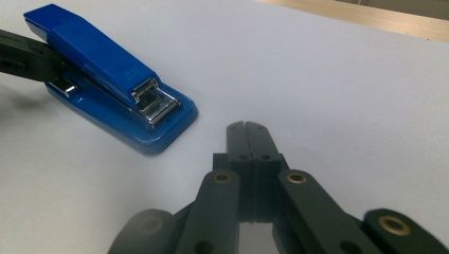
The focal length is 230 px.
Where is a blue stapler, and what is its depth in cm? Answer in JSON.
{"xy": [106, 86], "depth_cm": 14.5}
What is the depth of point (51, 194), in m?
0.132
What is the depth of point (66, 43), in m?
0.145
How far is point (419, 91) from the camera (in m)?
0.169
